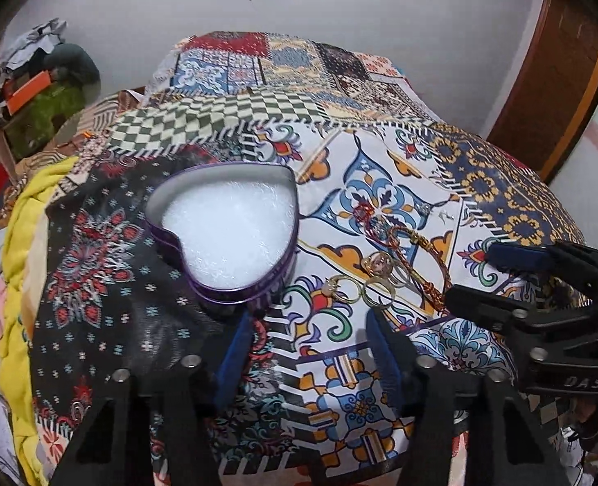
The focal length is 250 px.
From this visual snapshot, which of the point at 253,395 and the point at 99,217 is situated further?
the point at 99,217

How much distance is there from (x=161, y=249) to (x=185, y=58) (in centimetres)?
56.7

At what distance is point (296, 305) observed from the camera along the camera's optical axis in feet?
0.467

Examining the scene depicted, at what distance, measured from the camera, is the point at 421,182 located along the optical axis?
224 mm

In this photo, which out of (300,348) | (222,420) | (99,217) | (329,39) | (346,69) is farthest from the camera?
(329,39)

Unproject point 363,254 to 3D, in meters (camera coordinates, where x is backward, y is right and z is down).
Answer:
(-0.171, 0.045, 0.008)

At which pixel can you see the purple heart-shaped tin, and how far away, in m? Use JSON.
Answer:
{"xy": [226, 231], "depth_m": 0.139}

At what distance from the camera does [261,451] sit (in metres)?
0.084

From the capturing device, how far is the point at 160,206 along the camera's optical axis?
14.1 centimetres

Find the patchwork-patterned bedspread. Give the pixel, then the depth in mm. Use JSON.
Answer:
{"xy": [390, 170], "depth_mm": 219}

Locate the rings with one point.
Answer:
(374,280)

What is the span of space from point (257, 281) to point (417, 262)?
0.400 ft

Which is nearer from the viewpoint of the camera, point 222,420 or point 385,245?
point 222,420

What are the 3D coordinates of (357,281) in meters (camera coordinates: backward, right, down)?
(-0.157, 0.037, 0.025)

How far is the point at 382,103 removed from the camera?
51.9cm

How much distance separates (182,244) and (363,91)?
61.8 centimetres

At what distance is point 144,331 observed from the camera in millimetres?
112

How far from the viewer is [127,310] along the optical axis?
4.57 inches

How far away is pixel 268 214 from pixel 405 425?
141 millimetres

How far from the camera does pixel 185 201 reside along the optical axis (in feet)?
0.481
